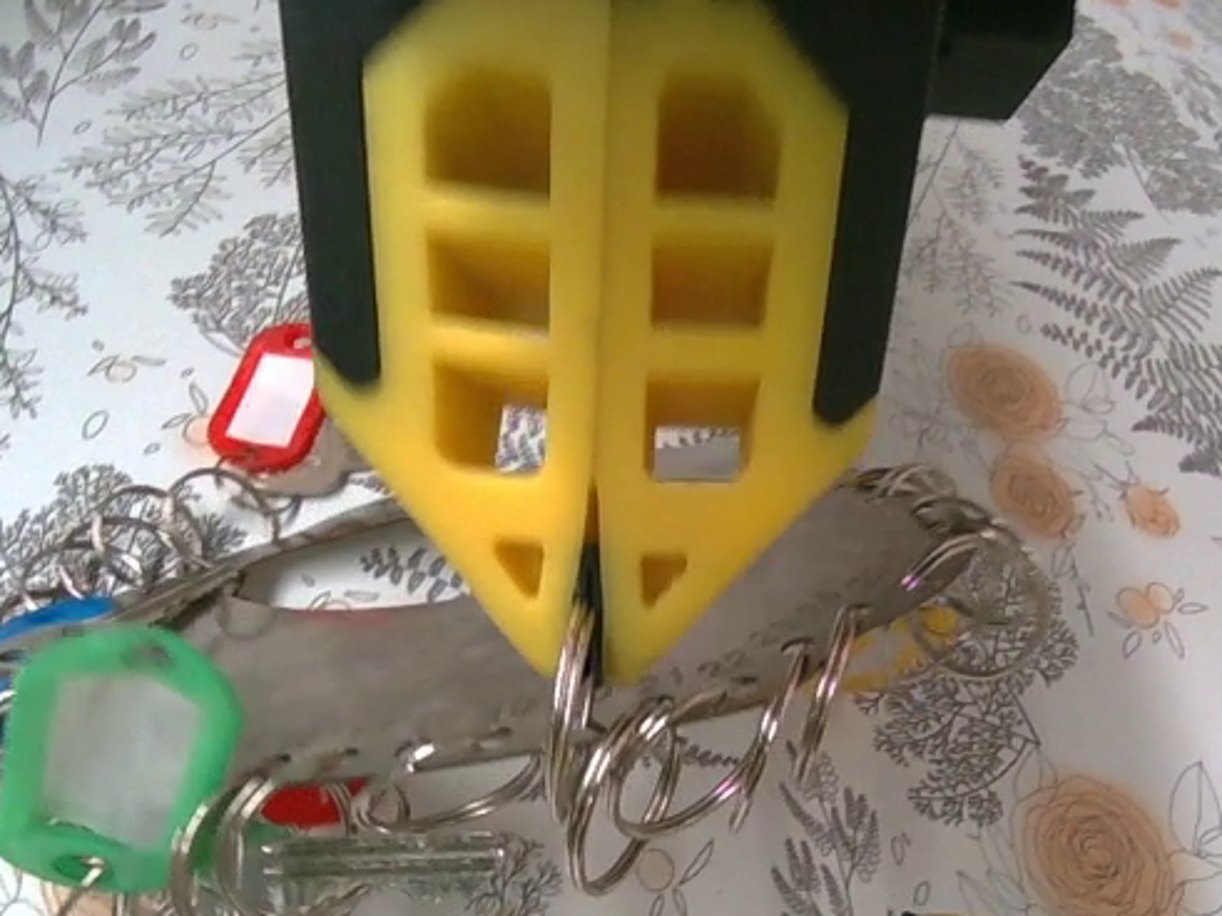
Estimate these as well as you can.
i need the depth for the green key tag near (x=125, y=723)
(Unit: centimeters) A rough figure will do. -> 10 cm from the camera.
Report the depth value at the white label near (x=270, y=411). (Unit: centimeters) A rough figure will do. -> The depth is 23 cm.
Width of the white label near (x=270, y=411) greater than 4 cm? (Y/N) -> N
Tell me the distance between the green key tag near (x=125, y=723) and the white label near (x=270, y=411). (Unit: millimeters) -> It's about 145 mm.
